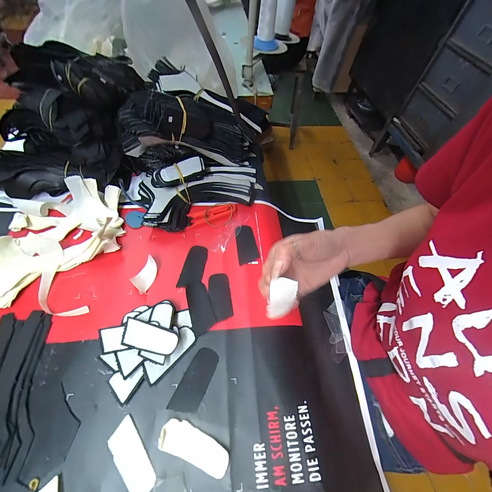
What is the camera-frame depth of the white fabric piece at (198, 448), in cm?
25.8
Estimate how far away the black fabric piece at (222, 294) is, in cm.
35.2
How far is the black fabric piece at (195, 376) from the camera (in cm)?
29.7
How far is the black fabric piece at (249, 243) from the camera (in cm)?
40.7
